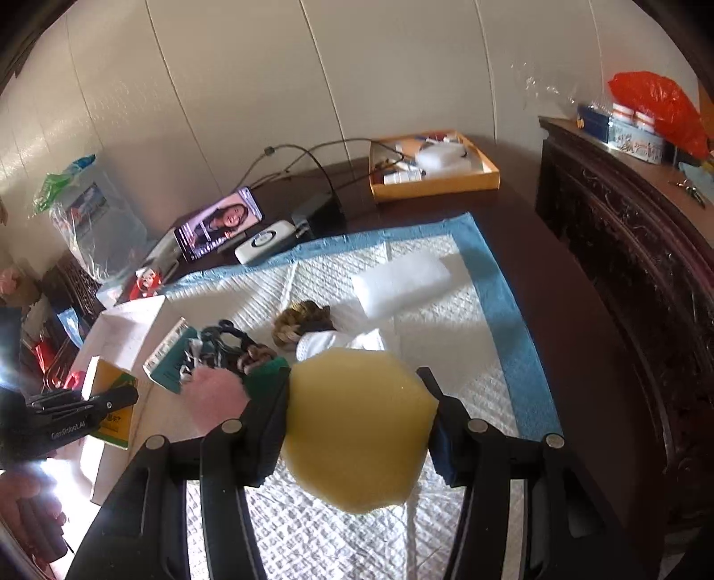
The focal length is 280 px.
Along the camera's viewing axis, the round yellow sponge near x=358, y=429 is 9cm out.
The point at x=362, y=491 has a depth from the camera of 8cm.
The real-world distance between the white foam block near x=402, y=282 and the point at x=449, y=519 is approximately 20cm.
